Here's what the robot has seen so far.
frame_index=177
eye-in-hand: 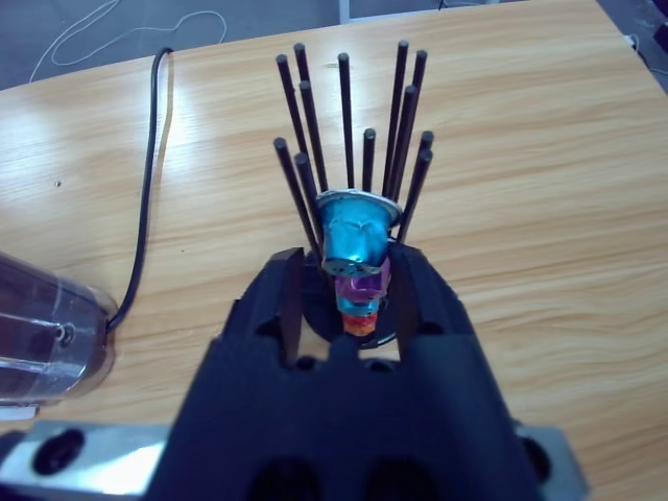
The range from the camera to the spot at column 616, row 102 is 338mm.
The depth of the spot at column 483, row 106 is 344mm.
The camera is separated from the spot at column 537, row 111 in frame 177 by 339mm.
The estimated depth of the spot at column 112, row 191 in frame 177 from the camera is 328mm.
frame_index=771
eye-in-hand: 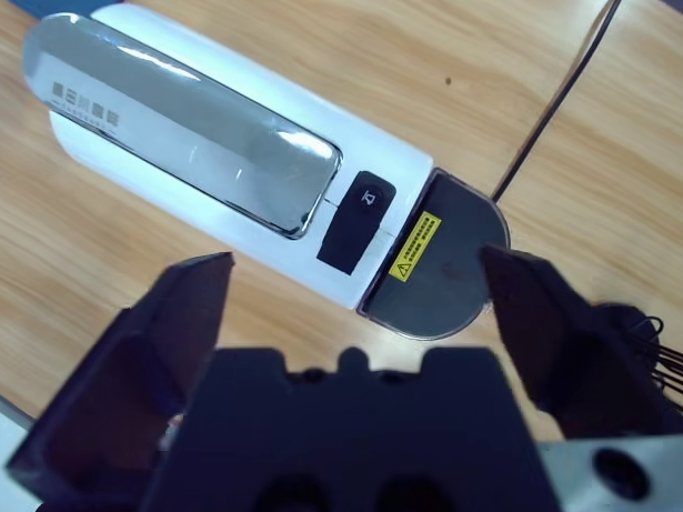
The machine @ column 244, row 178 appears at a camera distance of 161mm.
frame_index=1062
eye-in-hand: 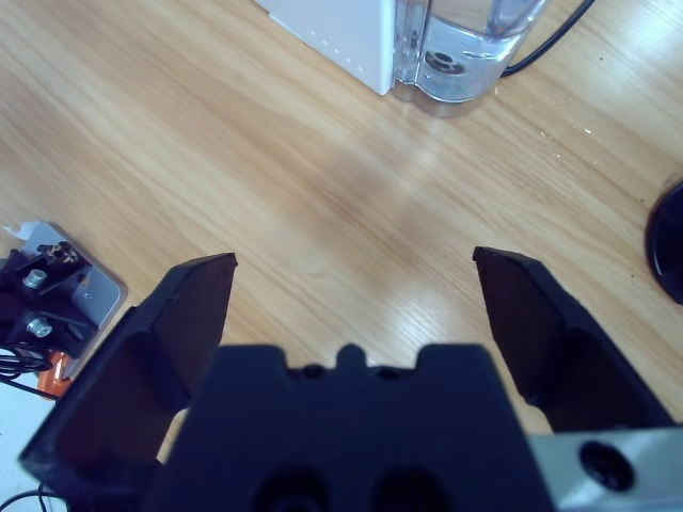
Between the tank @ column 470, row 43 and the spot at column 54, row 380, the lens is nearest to the tank @ column 470, row 43.
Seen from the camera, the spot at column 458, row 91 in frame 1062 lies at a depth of 226mm.
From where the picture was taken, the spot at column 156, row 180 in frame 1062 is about 285mm away.
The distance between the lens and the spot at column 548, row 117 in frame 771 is 349mm.
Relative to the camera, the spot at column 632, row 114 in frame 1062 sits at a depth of 247mm.
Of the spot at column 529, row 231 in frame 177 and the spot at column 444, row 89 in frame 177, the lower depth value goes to the spot at column 529, row 231 in frame 177.
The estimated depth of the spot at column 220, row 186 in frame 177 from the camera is 325mm.
